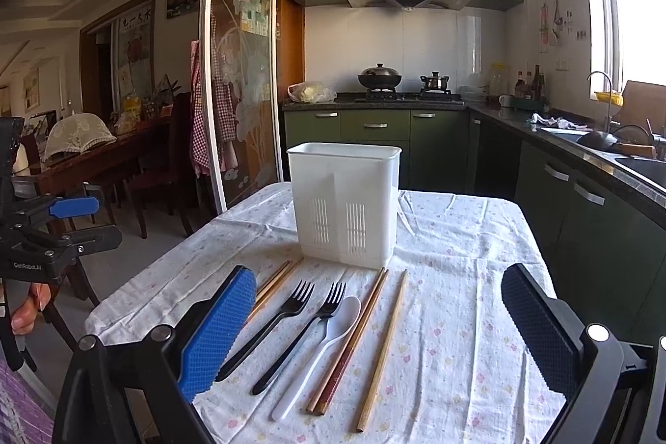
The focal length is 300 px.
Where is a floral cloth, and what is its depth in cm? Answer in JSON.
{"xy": [466, 406], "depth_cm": 20.1}
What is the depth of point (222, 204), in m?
1.275
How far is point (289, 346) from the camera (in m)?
0.266
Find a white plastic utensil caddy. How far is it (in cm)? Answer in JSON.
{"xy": [346, 187], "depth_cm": 36.9}
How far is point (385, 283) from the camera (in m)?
0.375
